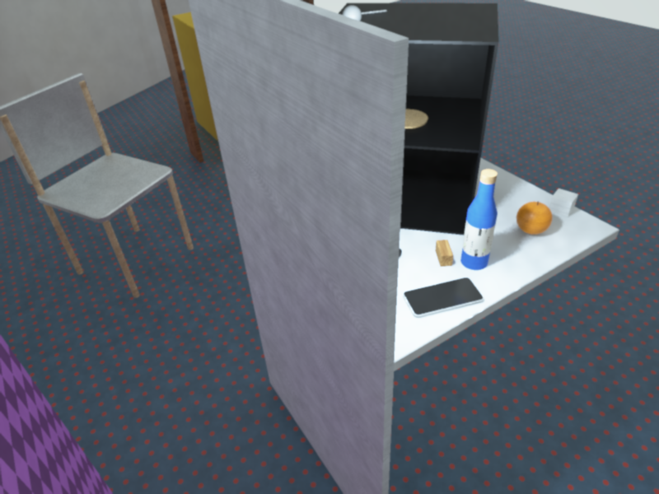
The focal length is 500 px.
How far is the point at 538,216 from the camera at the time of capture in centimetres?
114.1

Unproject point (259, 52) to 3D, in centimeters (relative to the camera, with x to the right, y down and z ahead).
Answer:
(-11.9, -33.0, 84.1)

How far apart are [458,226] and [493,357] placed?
89.7 centimetres

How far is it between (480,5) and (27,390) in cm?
118.9

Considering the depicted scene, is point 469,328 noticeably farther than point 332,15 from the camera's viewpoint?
Yes

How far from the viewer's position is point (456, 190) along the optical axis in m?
1.345

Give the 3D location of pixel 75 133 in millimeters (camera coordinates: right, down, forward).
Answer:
(-1137, -507, 2221)

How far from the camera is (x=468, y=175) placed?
140.0 cm

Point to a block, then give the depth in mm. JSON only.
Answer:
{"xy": [444, 253], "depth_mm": 1103}

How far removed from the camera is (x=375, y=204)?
704mm

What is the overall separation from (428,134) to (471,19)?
24.9cm

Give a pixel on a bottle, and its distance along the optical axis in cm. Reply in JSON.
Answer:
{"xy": [480, 224], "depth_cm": 102.4}

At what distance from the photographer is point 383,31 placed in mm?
568

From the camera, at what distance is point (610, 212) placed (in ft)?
8.510

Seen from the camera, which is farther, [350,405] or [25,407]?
[350,405]

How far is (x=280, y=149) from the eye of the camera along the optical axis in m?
0.923

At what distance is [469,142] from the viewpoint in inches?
42.84

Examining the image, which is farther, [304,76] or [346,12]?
[346,12]

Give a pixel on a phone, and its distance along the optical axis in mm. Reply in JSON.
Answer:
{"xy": [442, 297], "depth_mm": 1031}

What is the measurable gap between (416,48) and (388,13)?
0.149 m
